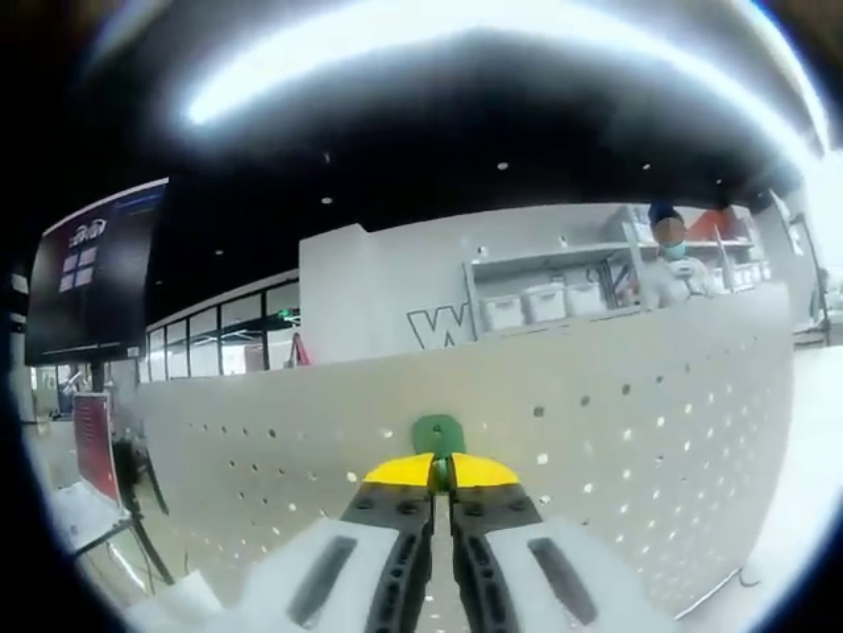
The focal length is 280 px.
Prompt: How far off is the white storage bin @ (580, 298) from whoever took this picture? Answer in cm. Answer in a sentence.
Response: The white storage bin @ (580, 298) has a depth from the camera of 200.6 cm.

